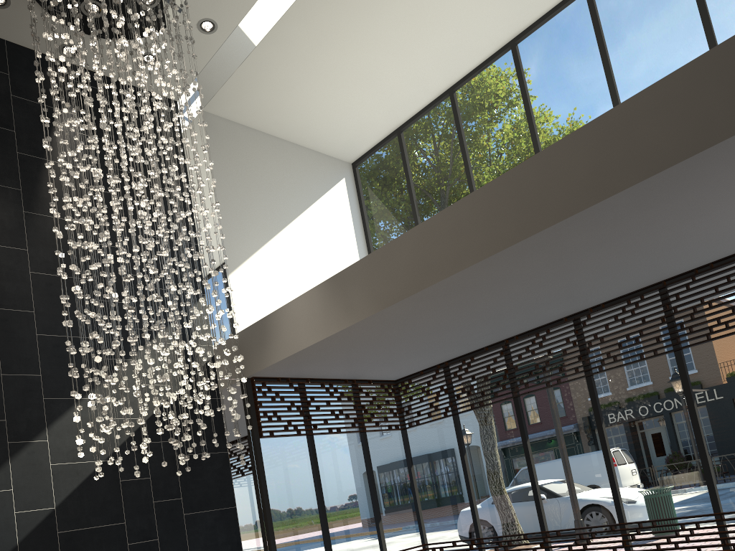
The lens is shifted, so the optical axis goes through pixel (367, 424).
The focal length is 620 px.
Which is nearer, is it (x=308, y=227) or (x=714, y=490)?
(x=714, y=490)

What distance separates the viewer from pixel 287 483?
6653 millimetres

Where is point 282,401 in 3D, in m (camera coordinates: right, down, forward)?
(-0.92, -0.25, 6.71)

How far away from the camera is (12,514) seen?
4811 mm

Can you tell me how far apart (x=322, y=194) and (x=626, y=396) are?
4603 mm

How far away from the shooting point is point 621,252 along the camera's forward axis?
15.4 feet

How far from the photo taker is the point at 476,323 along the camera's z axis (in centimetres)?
599

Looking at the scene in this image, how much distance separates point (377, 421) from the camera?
765cm

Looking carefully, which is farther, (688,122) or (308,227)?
(308,227)

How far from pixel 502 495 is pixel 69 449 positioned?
14.6 ft

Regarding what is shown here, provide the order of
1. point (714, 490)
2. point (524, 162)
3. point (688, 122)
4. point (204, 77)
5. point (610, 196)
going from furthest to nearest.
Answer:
point (204, 77) > point (714, 490) > point (524, 162) > point (610, 196) > point (688, 122)

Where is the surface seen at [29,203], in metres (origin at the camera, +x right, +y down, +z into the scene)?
(-2.96, -1.93, 5.42)

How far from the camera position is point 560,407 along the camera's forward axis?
6474mm

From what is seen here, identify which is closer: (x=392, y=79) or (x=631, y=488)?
(x=631, y=488)

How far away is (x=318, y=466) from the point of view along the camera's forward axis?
692 cm

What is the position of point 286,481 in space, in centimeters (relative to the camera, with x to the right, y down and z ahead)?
(-87, 61, 665)

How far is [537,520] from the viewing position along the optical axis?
6.71 m

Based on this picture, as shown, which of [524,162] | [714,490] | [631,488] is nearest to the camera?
[524,162]

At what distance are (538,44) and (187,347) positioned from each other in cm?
490

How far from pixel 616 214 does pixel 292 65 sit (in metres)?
4.28

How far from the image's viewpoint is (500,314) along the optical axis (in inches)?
229

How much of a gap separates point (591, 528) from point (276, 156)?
18.6ft

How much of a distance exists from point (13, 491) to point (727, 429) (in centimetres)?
593
